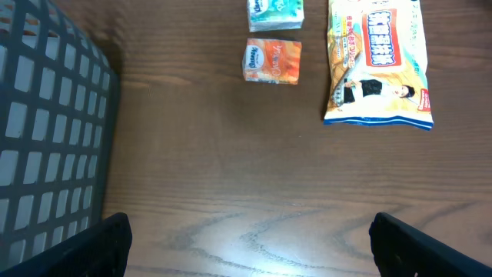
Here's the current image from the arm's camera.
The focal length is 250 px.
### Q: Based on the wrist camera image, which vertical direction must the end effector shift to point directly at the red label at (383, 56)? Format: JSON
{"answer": "up"}

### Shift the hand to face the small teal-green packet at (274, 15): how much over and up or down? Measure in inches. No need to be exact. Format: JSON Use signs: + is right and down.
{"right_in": 1, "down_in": -3}

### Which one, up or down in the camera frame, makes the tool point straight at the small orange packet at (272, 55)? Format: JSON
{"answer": "up"}

